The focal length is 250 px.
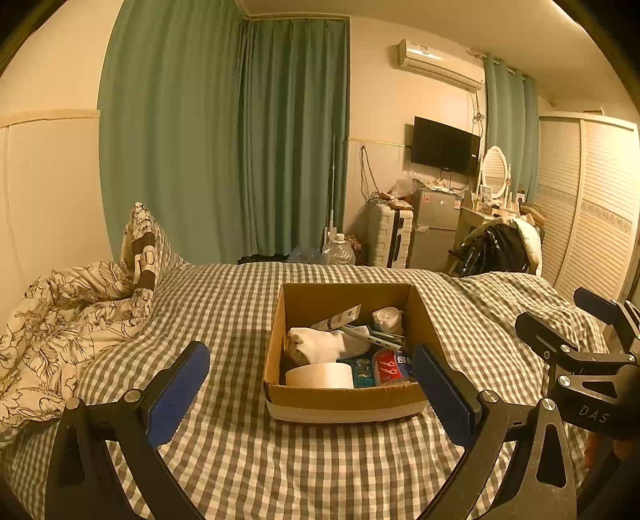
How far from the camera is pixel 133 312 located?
0.357 m

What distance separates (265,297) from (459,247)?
1.900 metres

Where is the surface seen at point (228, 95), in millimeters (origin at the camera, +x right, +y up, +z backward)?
(-621, 1346, -1419)

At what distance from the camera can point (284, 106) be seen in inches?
69.37

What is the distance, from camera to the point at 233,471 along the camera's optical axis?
20.8cm

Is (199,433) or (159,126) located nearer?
(199,433)

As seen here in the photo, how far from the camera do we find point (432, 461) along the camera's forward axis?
8.75 inches

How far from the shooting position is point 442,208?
1.698m

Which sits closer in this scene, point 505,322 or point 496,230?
point 505,322

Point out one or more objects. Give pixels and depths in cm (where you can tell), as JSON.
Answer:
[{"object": "white sock", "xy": [320, 341], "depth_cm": 33.9}, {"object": "crumpled floral duvet", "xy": [67, 315]}, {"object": "small fridge", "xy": [435, 223], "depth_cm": 174.9}, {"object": "checked bedspread", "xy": [239, 320], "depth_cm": 46.1}, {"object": "tube", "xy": [338, 317], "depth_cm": 37.7}, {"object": "suitcase", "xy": [390, 236], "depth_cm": 176.7}]

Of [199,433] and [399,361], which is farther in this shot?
[399,361]

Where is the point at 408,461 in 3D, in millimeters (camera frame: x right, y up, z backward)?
(124, -240, -229)

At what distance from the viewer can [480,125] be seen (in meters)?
1.668

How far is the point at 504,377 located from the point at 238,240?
6.997 ft

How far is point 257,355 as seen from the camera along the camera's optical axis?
38.3 cm

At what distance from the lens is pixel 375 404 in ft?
0.802

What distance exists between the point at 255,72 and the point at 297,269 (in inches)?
81.57

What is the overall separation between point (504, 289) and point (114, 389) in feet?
3.006
